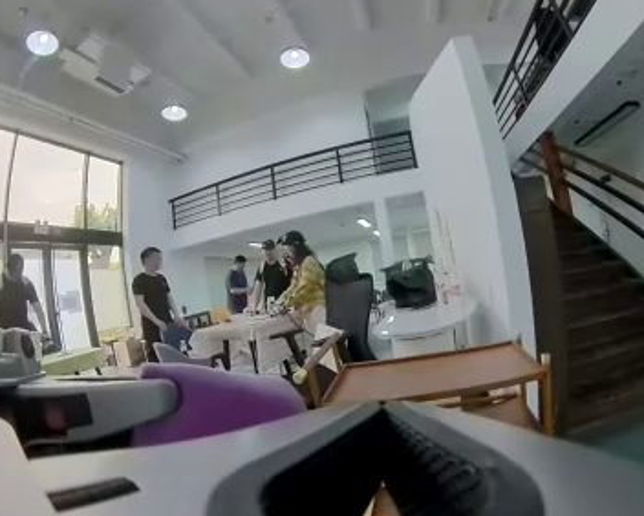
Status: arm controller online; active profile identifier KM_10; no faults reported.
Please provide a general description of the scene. The photo shows a bright, high-ceilinged interior with white walls, large windows on the left and an upper level bordered by a dark railing. Several people are standing in the room, some of them around a table with a light covering. A staircase rises on the right, and parts of nearby equipment fill the foreground.
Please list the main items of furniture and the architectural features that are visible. Visible are a covered table, a black office chair, a white rounded table, a brown folding table or chair, a staircase, a balcony railing, large windows and ceiling lamps.
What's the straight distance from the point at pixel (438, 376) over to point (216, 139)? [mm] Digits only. 6884
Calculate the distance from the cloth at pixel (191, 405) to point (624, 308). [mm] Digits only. 2380
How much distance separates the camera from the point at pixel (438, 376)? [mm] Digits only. 700
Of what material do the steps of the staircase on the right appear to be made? The steps appear to be made of dark wood.
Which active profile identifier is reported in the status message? KM_10
